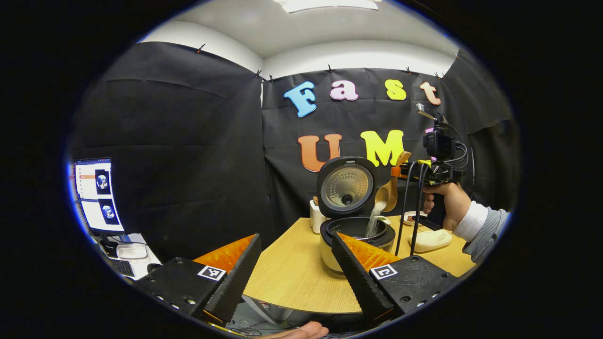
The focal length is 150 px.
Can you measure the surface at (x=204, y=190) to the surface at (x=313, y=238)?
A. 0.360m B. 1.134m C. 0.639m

C

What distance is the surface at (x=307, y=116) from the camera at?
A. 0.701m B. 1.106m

B

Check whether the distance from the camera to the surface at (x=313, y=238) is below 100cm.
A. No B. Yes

B

